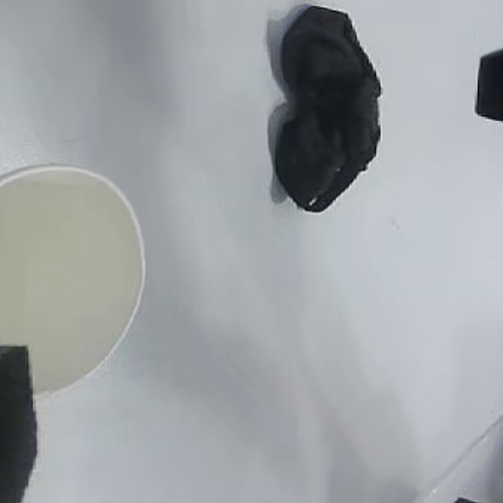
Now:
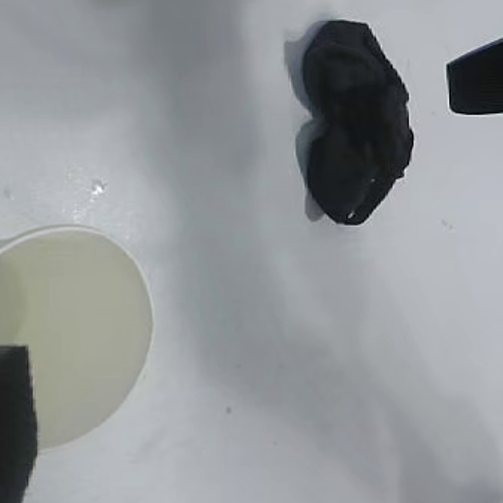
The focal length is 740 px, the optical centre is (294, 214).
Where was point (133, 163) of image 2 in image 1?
[111, 120]
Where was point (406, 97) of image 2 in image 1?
[379, 92]
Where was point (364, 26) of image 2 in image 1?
[345, 16]
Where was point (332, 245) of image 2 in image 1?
[290, 231]
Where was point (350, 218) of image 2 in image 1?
[311, 205]
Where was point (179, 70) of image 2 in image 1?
[166, 32]
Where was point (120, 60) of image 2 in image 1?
[109, 11]
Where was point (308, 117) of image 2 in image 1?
[282, 99]
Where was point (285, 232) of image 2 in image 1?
[248, 212]
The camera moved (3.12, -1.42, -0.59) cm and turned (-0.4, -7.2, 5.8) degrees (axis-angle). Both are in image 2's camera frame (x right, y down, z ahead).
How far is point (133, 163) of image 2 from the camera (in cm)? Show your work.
In image 1: (111, 120)
Lens distortion: small
Without the rotation = (111, 120) rotated by (0.4, 7.2, -5.8) degrees = (198, 131)
Shift in x = 198 - 133 = 65 px
Pixels from centre = 198 - 294 = -96 px
Depth = (focal length * move right - pixels from centre * move ahead) / shift = (740 * 3.12 - (-96) * (-0.59)) / 65 = (2308.8 - 56.64) / 65 = 2252.16 / 65 = 34.6 cm
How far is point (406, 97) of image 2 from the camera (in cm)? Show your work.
In image 1: (379, 92)
Lens distortion: small
Without the rotation = (379, 92) rotated by (0.4, 7.2, -5.8) degrees = (462, 71)
Shift in x = 462 - 406 = 56 px
Pixels from centre = 462 - 294 = 168 px
Depth = (focal length * move right - pixels from centre * move ahead) / shift = (740 * 3.12 - 168 * (-0.59)) / 56 = (2308.8 - (-99.12)) / 56 = 2407.92 / 56 = 43.0 cm
